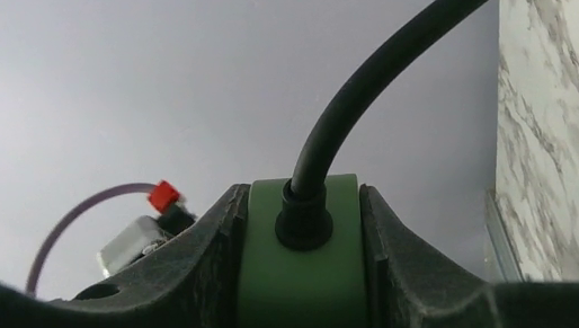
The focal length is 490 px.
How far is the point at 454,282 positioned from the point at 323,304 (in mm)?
37

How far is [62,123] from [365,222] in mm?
644

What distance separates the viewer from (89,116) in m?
0.66

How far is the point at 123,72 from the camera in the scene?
0.61 m

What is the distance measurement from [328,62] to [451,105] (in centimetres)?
16.4

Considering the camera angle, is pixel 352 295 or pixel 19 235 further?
pixel 19 235

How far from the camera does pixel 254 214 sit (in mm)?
123

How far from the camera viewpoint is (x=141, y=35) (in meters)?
0.57

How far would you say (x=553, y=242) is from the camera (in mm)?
419

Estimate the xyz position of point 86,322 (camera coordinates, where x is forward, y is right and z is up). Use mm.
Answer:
(48, -19, -15)

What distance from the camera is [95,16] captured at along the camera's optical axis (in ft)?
1.85

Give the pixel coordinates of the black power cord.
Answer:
(385,72)

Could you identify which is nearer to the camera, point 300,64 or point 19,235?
point 300,64

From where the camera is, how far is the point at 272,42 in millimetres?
562

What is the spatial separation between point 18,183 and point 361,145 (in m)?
0.51

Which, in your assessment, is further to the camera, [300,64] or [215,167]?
[215,167]

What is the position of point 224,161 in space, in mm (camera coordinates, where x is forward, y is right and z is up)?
(690, -89, 4)

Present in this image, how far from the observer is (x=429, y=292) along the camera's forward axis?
67 mm
